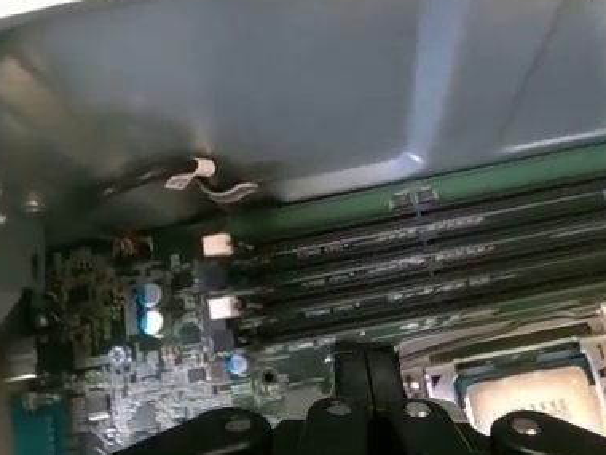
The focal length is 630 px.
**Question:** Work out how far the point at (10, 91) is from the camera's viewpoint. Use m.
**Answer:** About 0.122 m.

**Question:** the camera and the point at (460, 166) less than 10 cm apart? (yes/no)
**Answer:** No

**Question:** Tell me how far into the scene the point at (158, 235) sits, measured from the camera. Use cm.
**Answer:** That's 22.7 cm.

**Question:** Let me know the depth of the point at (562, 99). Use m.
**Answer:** About 0.175 m.

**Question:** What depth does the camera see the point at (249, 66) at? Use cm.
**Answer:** Somewhere near 13.4 cm.

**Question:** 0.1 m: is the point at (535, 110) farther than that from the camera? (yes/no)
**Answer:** Yes

